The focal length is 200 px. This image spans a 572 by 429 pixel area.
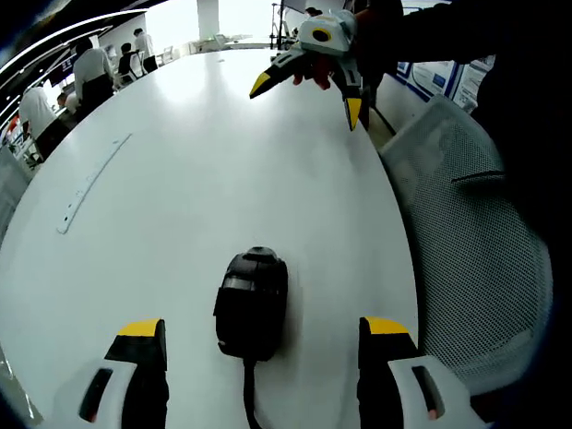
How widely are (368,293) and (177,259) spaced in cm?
22.2

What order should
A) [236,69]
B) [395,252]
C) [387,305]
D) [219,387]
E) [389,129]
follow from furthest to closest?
[389,129] → [236,69] → [395,252] → [387,305] → [219,387]

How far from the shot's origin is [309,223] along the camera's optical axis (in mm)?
237

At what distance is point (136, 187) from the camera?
258 mm

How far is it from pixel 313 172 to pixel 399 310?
224 mm

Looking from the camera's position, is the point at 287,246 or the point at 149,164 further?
the point at 149,164

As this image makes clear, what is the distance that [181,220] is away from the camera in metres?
0.227

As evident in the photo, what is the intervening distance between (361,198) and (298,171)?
0.101 m

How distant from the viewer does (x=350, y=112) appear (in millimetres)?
264

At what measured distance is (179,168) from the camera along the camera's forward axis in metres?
0.283

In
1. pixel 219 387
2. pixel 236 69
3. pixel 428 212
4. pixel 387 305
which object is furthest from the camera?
pixel 236 69

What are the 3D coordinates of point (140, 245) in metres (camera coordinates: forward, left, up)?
(0.202, 0.190, -0.039)

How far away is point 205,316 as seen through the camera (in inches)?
6.55

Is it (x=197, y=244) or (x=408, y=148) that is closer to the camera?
(x=197, y=244)

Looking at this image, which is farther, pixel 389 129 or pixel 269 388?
pixel 389 129

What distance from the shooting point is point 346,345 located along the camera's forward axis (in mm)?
159

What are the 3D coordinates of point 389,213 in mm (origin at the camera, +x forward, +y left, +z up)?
(256, -151, 3)

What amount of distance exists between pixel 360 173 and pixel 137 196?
1.190ft

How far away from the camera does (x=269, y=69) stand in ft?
0.801

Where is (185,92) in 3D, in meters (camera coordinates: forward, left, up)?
(0.505, 0.329, 0.422)

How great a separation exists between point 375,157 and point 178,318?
39.1cm

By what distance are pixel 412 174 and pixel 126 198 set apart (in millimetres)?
493

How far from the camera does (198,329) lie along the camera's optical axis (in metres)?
0.158
